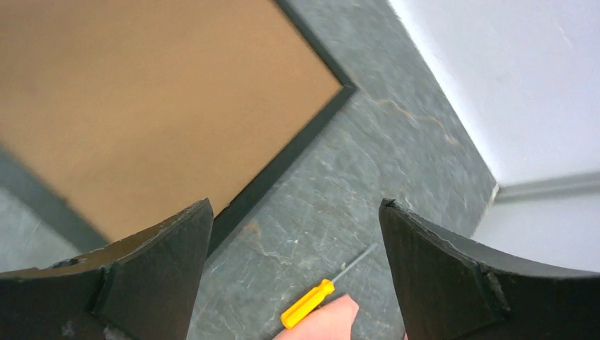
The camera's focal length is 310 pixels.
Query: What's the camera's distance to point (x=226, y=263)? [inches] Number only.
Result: 12
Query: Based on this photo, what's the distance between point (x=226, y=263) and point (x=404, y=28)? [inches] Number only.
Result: 19
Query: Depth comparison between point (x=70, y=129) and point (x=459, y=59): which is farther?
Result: point (x=459, y=59)
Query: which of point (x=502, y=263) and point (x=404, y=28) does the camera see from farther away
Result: point (x=404, y=28)
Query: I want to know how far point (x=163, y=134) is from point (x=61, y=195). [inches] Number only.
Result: 4
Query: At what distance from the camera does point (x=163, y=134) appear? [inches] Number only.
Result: 11
